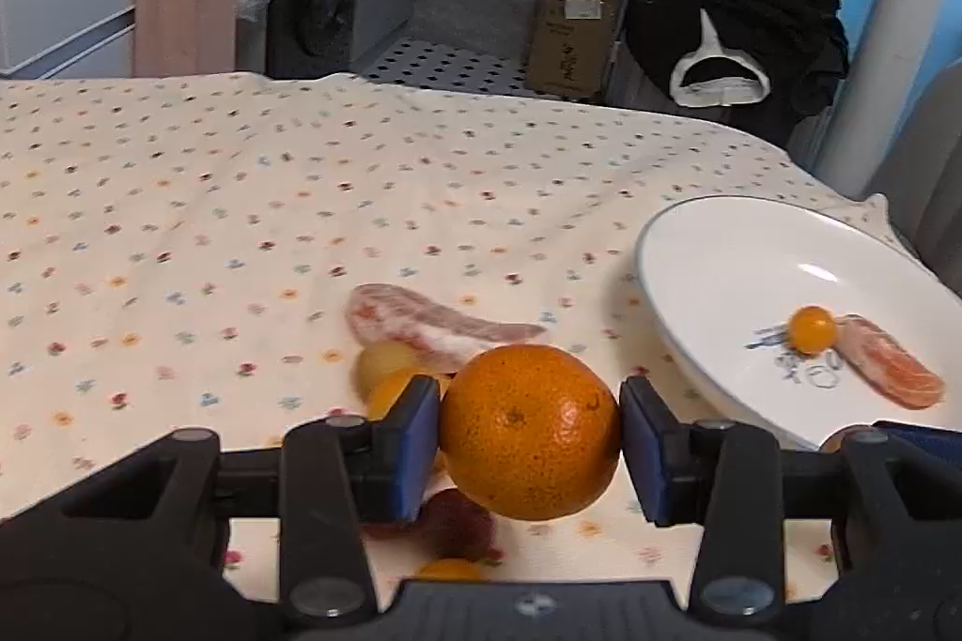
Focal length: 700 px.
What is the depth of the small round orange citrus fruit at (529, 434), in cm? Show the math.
Actual size ≈ 3.8 cm
Endpoints: (529, 344), (529, 520)
Apparent size = 520 − 344 = 176 px
Depth = focal length × actual size ÷ apparent size = 700 × 3.8 ÷ 176 = 15.1 cm
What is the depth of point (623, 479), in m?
0.258
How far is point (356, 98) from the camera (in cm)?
48.8
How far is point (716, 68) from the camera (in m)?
1.210
